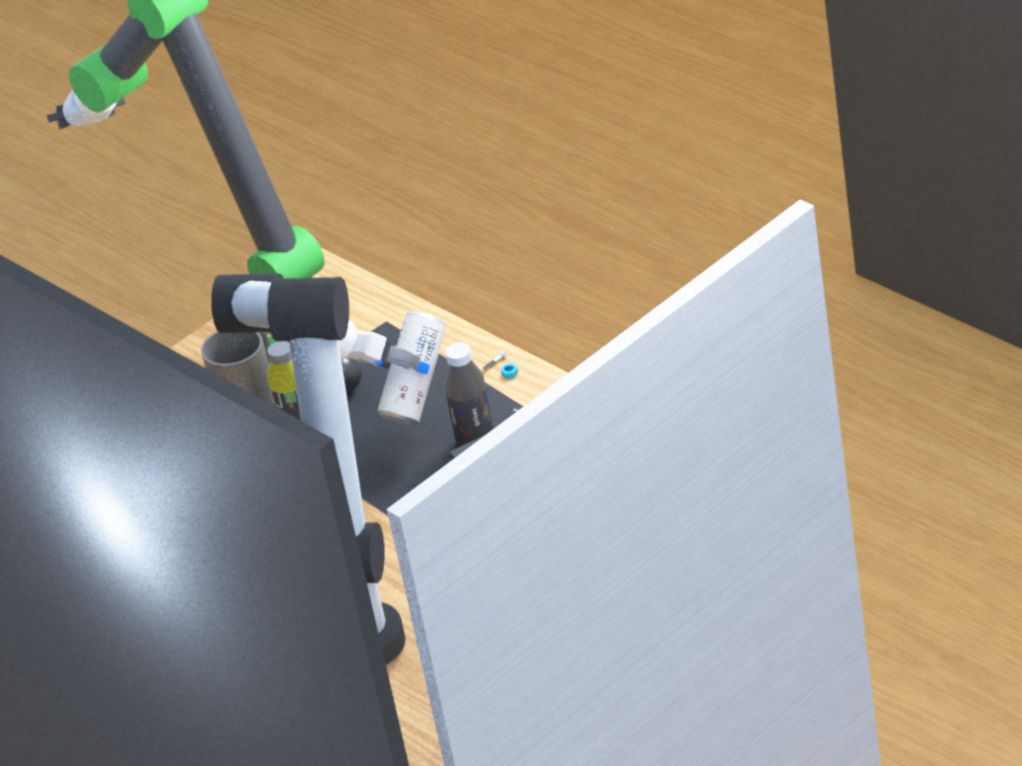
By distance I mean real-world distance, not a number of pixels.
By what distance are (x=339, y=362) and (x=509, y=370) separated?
0.604 meters

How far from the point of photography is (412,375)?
4516mm

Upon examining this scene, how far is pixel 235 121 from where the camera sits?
4.570 metres

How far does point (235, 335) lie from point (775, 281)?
851 millimetres

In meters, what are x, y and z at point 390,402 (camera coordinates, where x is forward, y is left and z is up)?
(4.514, 0.148, -0.024)

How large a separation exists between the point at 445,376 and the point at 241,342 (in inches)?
12.16

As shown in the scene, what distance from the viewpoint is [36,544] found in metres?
4.314

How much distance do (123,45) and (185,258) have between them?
6.334 ft

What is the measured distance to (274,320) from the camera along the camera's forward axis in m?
4.050

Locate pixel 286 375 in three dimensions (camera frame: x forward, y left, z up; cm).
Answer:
(456.6, 28.0, 0.9)

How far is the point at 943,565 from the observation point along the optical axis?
18.182ft

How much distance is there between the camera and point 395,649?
426.9 cm

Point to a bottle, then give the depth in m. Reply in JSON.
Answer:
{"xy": [466, 396], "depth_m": 4.489}

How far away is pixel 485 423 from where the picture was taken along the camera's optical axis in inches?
178.15

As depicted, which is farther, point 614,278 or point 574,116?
point 574,116

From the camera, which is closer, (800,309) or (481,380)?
(800,309)

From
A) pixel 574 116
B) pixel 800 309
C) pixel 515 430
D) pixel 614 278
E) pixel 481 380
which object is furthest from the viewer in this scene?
pixel 574 116

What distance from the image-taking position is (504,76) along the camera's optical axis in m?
6.760
